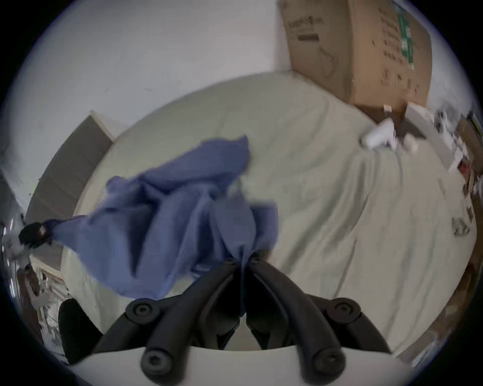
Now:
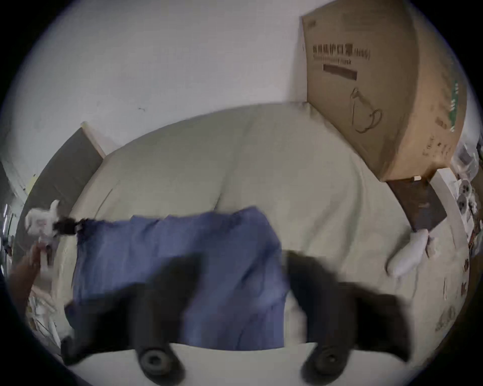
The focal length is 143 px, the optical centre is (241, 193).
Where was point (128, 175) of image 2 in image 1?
[145, 134]
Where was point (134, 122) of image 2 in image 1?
[142, 102]
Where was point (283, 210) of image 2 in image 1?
[270, 115]
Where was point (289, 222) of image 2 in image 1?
[275, 118]
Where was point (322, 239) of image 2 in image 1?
[299, 123]
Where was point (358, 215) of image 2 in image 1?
[326, 115]
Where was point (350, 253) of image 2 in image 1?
[322, 129]
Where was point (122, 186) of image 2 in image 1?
[141, 140]
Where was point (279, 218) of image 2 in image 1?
[268, 118]
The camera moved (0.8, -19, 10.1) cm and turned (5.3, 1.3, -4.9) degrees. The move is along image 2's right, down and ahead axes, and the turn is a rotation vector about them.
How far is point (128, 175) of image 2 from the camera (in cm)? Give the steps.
Match in image 1: (145, 134)
Lens distortion: too large to triangulate
Depth by eye ≈ 44.0 cm
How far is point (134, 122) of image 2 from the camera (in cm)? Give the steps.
Match in image 1: (142, 102)
Lens distortion: too large to triangulate
Depth by eye ≈ 66.5 cm
